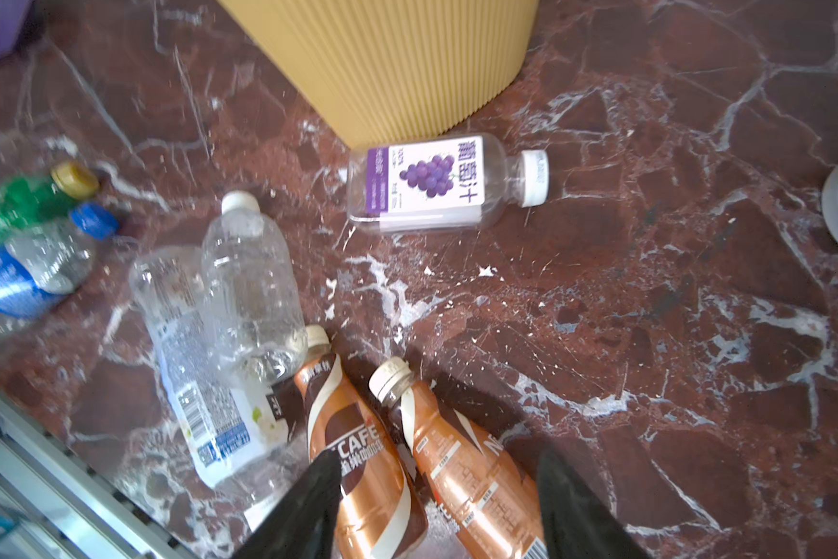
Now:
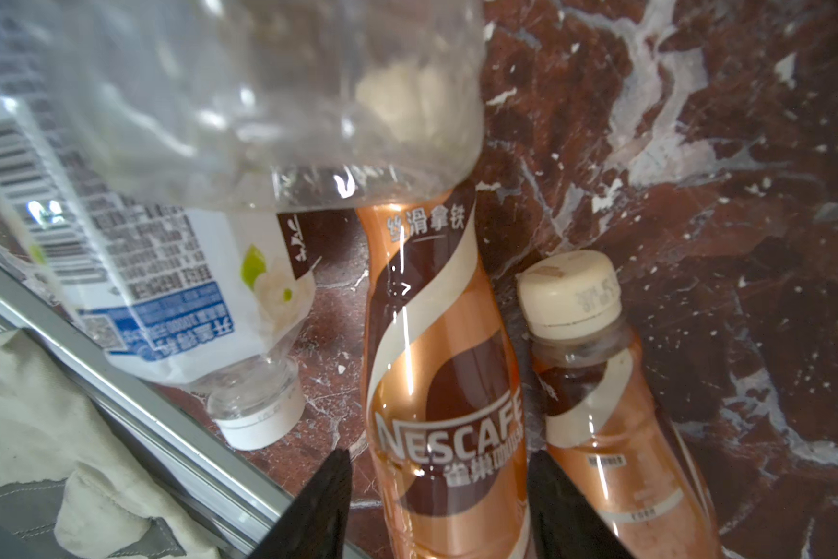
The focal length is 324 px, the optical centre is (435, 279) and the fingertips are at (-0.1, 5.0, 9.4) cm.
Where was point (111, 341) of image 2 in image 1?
[208, 458]
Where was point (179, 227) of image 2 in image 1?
[231, 403]
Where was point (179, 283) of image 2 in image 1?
[231, 425]
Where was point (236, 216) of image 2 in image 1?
[248, 392]
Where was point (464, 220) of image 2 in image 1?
[330, 365]
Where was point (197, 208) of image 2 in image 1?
[234, 388]
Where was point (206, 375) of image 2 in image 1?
[241, 470]
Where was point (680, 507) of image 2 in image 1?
[460, 450]
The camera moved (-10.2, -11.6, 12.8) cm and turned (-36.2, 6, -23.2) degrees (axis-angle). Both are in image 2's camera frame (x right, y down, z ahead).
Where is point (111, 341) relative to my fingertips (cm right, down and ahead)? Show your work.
Same point in image 1: (208, 458)
Lens distortion: small, but non-square pixels can throw off triangulation
Depth ≈ 8.2 cm
Right of the camera = (x - centre x) * depth / focal length = (111 - 435) * 8.2 / 324 = -8.2 cm
Down from the camera = (y - centre y) * depth / focal length = (341 - 279) * 8.2 / 324 = 1.6 cm
From the fingertips = (right, down, depth) - fingertips = (-8.2, 1.6, 8.2) - (-0.1, 5.0, 9.4) = (-8.1, -3.4, -1.2) cm
Would the fingertips close on that exact spot? no
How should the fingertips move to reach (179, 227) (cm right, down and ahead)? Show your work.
Same point in image 1: (231, 403)
Lens distortion: small, but non-square pixels can throw off triangulation
Depth ≈ 7.6 cm
Right of the camera = (x - centre x) * depth / focal length = (179 - 435) * 7.6 / 324 = -6.0 cm
Down from the camera = (y - centre y) * depth / focal length = (227 - 279) * 7.6 / 324 = -1.2 cm
From the fingertips = (right, down, depth) - fingertips = (-6.0, -1.2, 7.6) - (-0.1, 5.0, 9.4) = (-5.9, -6.2, -1.8) cm
Would the fingertips close on that exact spot? no
